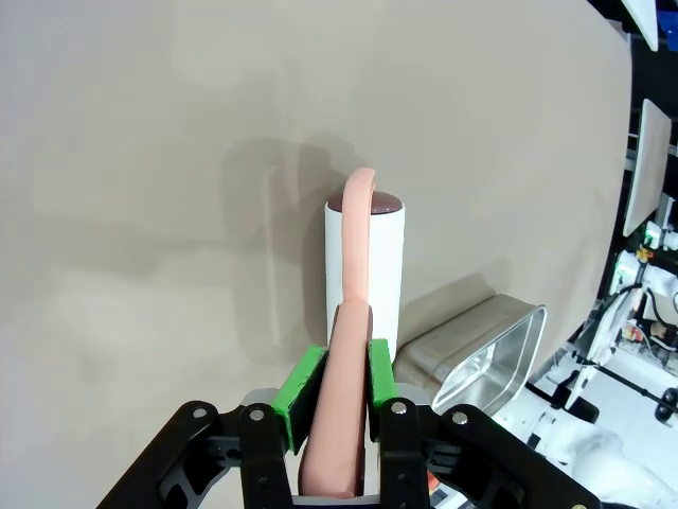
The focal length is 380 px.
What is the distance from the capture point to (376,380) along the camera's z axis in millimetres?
129

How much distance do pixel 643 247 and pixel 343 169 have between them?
2119mm

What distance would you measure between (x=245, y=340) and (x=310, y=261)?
6.0 cm

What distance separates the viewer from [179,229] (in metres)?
0.172

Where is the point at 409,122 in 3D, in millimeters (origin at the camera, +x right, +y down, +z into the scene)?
(46, -88, 234)

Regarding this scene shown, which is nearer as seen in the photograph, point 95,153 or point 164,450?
point 164,450

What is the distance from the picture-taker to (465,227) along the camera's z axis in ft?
1.012

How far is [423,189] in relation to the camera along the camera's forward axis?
26.2 cm

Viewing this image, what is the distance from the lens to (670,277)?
1226mm

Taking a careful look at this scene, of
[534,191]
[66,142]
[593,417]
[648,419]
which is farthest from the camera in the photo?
[648,419]

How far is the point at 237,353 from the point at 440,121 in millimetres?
202

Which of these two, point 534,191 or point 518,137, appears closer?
point 518,137

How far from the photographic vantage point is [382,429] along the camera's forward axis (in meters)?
0.101

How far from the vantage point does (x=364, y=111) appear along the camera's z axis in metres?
0.212

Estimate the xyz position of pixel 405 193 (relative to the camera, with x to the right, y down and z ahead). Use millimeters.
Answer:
(45, -45, 253)

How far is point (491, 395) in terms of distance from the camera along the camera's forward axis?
0.390 meters

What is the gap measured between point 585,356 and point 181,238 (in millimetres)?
1894

